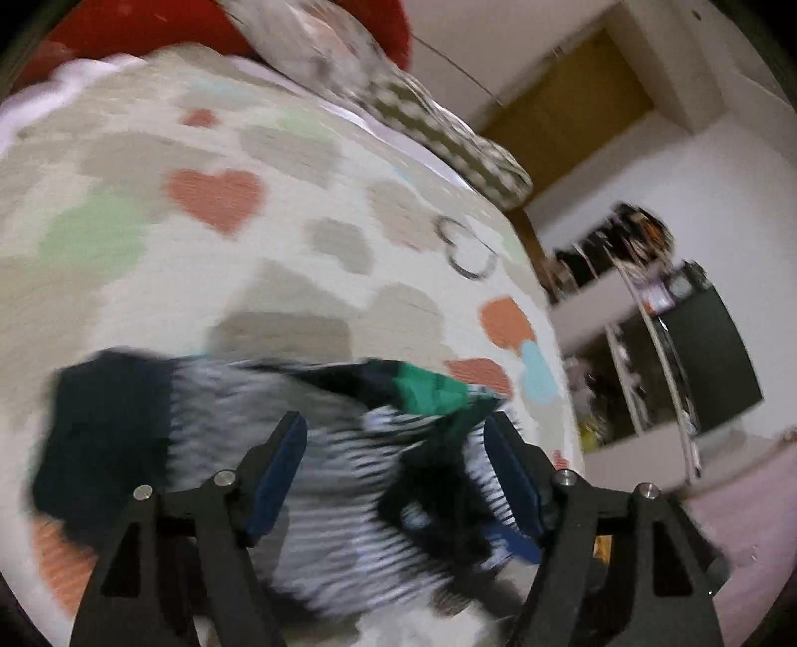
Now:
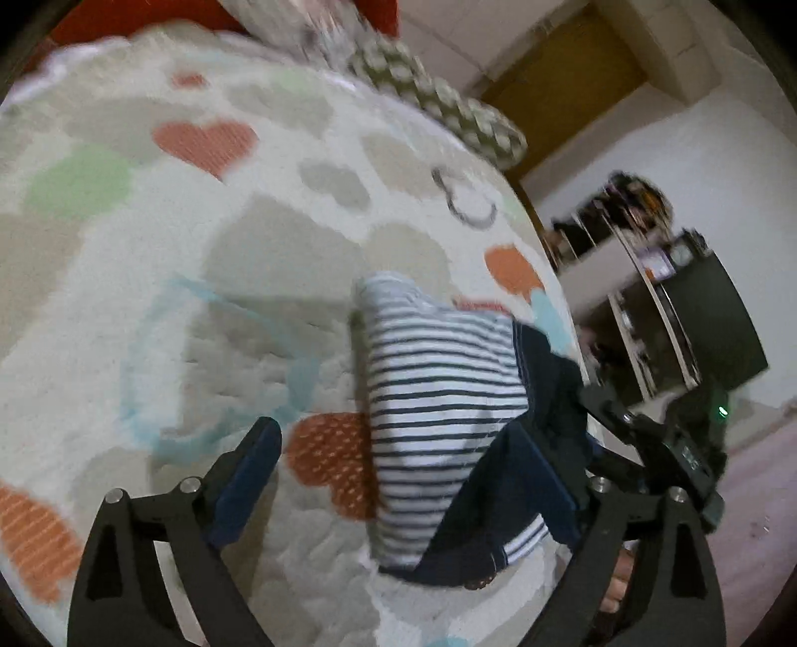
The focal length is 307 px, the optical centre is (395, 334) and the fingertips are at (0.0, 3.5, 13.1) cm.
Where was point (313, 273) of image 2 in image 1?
[314, 344]
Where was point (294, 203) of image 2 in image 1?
[299, 267]
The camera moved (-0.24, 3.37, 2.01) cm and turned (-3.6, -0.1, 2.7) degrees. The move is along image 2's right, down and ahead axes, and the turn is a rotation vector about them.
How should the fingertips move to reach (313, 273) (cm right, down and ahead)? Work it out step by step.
In image 1: (314, 344)
Lens distortion: small
Without the rotation = (314, 344) rotated by (3.6, 0.1, -2.7) degrees = (315, 329)
Shift in y = 329 - 273 = 56 px
Pixels from centre = 329 - 334 = -5 px
Depth = (focal length × move down - pixels from centre × move ahead) / shift = (307 × 3.37 - (-5) × 2.01) / 56 = (1034.59 - (-10.05)) / 56 = 1044.64 / 56 = 18.7 cm
Right of the camera ≈ -5.2 cm
Down from the camera ≈ -3.8 cm
From the fingertips = (right, down, depth) - fingertips = (-5.2, -3.8, 18.7) - (0.0, 3.5, 13.1) = (-5.2, -7.3, 5.6) cm
Would the fingertips close on that exact spot? no
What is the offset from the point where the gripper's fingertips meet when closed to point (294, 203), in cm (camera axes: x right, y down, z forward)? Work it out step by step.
In image 1: (299, 267)
Lens distortion: too large to triangulate
Estimated depth ≈ 19.9 cm
Right of the camera ≈ -7.3 cm
Down from the camera ≈ -9.5 cm
From the fingertips = (right, down, depth) - fingertips = (-7.3, -9.5, 19.9) - (0.0, 3.5, 13.1) = (-7.3, -13.0, 6.8) cm
Would the fingertips close on that exact spot? no
